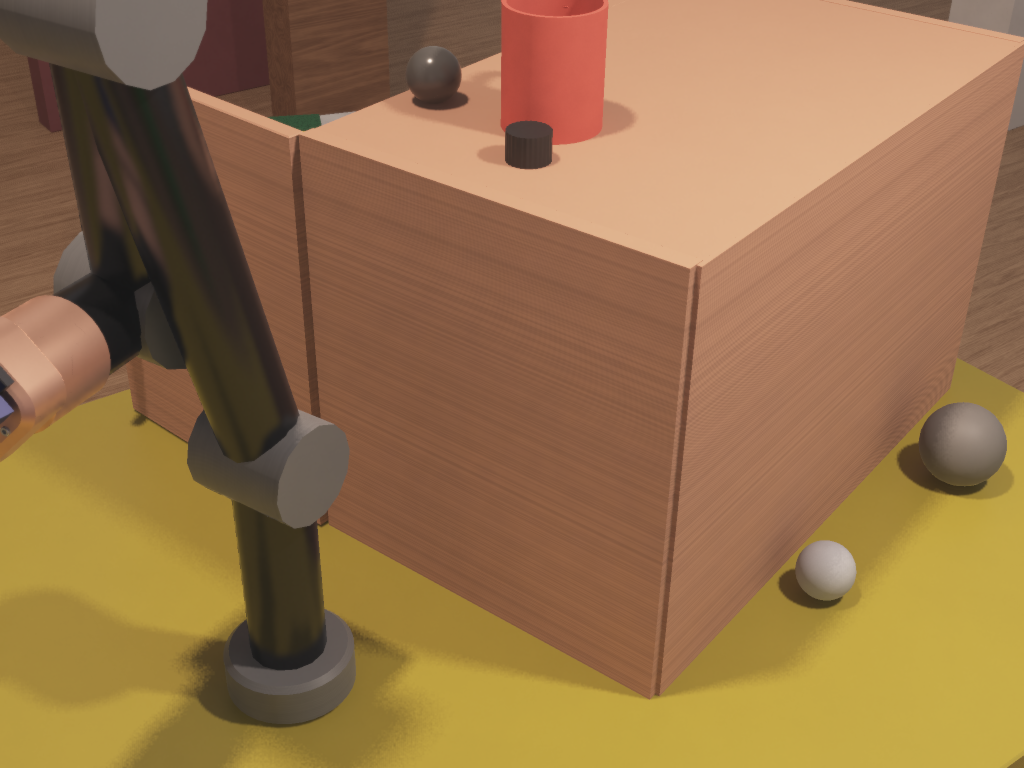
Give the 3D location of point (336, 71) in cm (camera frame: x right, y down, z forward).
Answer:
(-45.0, -80.1, 344.6)

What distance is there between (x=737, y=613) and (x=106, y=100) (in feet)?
1.98

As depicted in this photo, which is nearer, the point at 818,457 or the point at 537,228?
the point at 537,228

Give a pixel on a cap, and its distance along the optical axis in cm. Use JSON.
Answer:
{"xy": [528, 145], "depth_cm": 85.5}

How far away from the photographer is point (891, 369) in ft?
3.62

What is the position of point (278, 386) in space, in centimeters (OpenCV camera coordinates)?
(-13.6, 0.1, 78.3)

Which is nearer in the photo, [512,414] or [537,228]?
[537,228]

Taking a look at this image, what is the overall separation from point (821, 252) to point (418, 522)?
14.01 inches

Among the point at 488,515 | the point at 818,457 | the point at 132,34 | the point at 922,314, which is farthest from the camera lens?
the point at 922,314

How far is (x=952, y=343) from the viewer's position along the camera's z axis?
122.6 centimetres

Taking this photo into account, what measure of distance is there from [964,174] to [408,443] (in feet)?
1.63

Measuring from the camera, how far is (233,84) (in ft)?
12.82

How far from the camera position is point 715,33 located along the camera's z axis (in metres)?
1.10

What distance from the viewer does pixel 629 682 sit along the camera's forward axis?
936 millimetres

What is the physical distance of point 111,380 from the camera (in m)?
2.61

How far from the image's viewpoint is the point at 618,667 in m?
0.94

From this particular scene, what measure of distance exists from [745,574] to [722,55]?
1.323 feet

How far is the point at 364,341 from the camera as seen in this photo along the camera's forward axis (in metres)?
0.96
